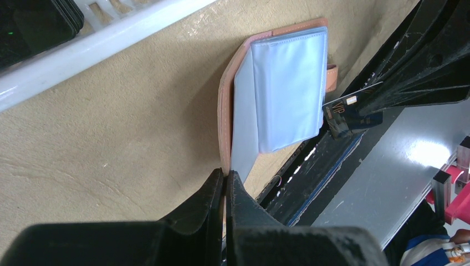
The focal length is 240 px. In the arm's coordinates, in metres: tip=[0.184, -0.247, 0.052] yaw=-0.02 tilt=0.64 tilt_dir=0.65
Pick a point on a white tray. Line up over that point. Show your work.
White tray: at (38, 73)
Where the gripper would land: (197, 143)
Error right in the picture ~ -0.073 m
Error up in the picture ~ 0.070 m
Picture right, in the arm's axes = (cos(yaw), sin(yaw)) = (cos(-0.02), sin(-0.02)) = (1.000, -0.020)
Picture up, in the arm's axes = (-sin(yaw), cos(yaw)) = (0.020, 1.000)
Move = error right * picture right + error up * picture up = -0.073 * (1.000, -0.020) + 0.070 * (0.020, 1.000) = (-0.072, 0.071) m
Target = tip + move = (0.184, -0.247) + (-0.072, 0.071) = (0.112, -0.176) m
Distance to move = sqrt((-0.072)**2 + 0.071**2) = 0.101 m
Lined up already (within 0.02 m)? 0.101 >= 0.02, so no
